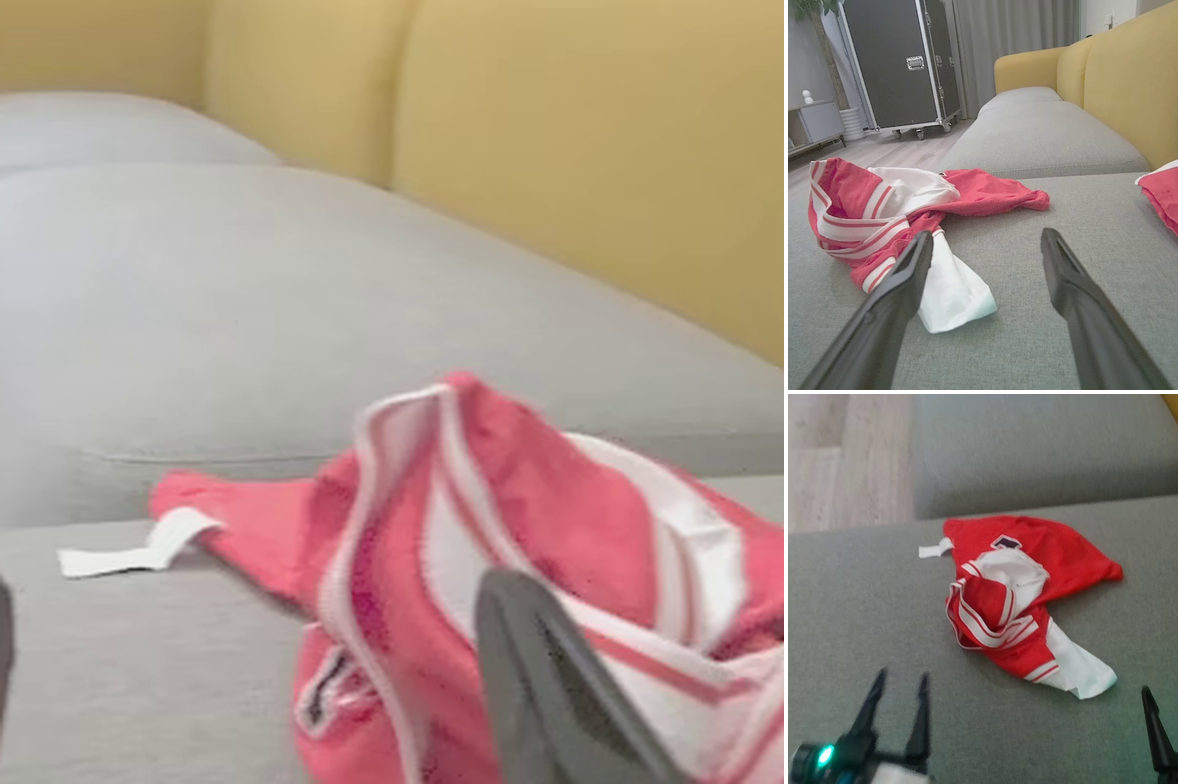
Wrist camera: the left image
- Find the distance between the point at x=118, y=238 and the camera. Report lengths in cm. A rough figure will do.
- About 108 centimeters
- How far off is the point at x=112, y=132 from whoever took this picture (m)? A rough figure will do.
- About 1.99 meters
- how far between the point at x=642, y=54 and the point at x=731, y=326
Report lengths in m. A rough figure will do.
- About 0.31 meters
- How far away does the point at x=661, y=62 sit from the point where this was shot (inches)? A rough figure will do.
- About 45 inches
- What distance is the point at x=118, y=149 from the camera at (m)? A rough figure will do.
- About 1.82 meters
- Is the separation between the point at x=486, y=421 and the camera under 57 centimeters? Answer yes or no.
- Yes
